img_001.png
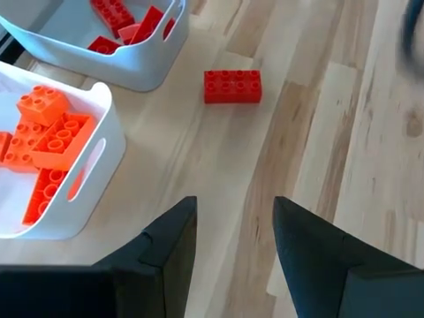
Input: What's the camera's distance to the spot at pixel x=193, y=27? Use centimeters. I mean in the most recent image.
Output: 37 centimeters.
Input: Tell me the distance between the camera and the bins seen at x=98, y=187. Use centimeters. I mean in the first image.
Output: 27 centimeters.
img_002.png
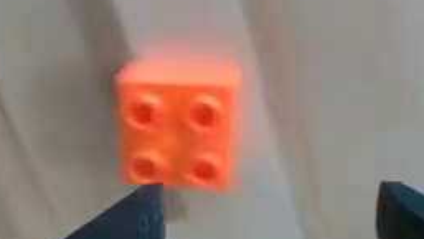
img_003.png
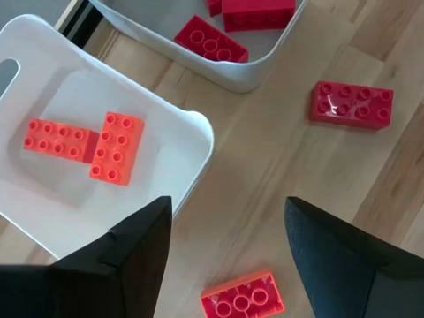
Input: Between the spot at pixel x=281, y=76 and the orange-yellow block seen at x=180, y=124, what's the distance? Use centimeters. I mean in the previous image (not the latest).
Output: 4 centimeters.
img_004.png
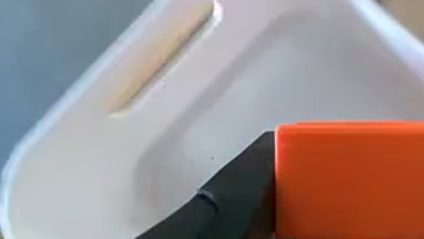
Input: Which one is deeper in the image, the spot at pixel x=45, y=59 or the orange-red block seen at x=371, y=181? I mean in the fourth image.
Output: The spot at pixel x=45, y=59.
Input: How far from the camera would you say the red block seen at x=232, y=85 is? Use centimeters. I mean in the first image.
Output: 31 centimeters.
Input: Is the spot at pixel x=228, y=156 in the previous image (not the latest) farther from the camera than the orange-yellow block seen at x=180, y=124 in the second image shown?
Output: Yes.
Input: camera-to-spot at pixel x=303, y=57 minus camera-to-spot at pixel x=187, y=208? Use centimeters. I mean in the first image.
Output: 26 centimeters.
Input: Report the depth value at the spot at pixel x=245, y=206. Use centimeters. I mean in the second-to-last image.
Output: 26 centimeters.
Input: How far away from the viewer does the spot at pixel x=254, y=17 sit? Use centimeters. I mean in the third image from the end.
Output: 16 centimeters.
